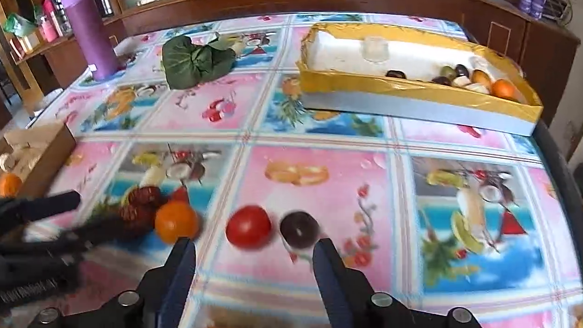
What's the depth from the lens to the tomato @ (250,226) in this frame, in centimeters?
Approximately 18.5cm.
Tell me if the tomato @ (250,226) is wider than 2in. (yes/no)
No.
